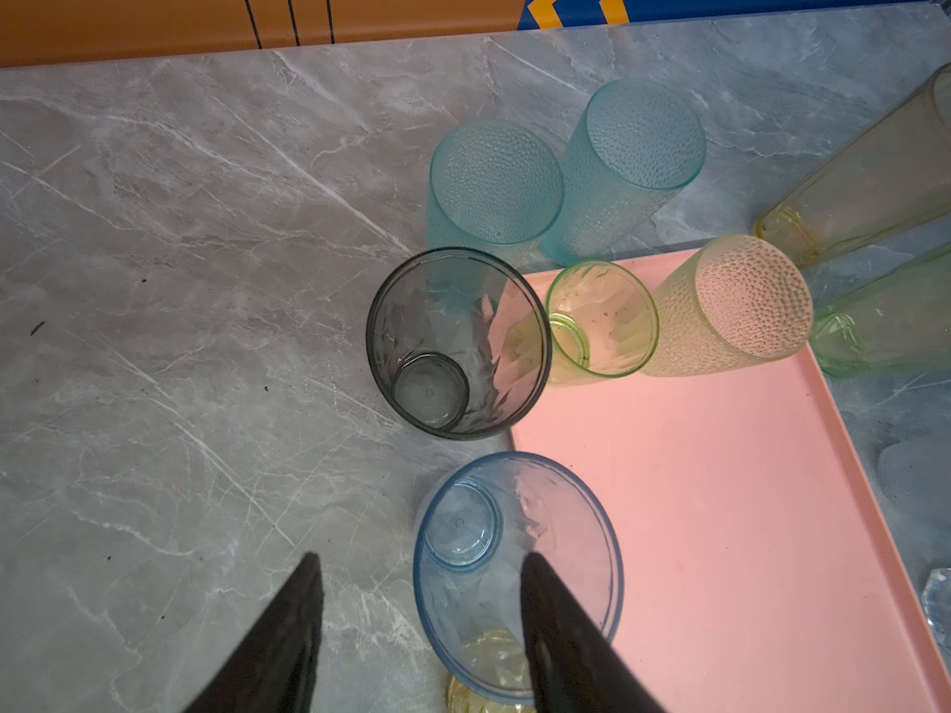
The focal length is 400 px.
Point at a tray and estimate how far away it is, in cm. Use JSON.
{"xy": [772, 617], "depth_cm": 28.8}
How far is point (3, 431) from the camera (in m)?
0.27
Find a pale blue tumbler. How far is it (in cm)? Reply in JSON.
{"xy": [638, 144], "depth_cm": 24.5}
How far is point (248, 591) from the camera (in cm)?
26.4
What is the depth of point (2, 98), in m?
0.34
